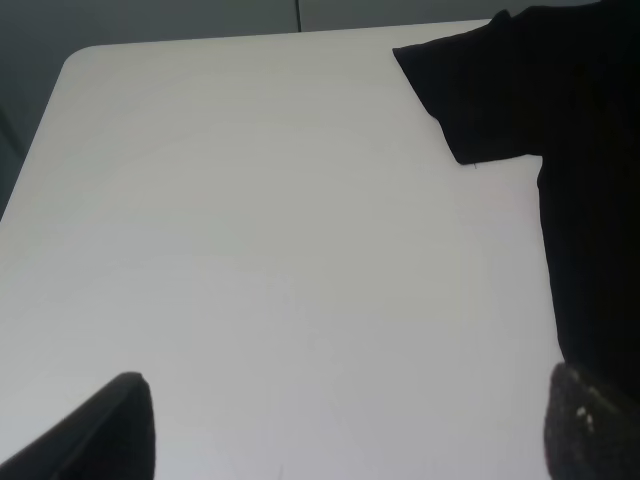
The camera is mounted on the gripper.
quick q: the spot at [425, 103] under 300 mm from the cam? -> nope
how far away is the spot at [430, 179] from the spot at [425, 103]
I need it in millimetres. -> approximately 96 mm
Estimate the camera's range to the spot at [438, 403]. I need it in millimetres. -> approximately 391 mm
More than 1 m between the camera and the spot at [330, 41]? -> nope
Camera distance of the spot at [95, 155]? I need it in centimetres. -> approximately 55.7 cm
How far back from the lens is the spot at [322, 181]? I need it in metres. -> approximately 0.522 m
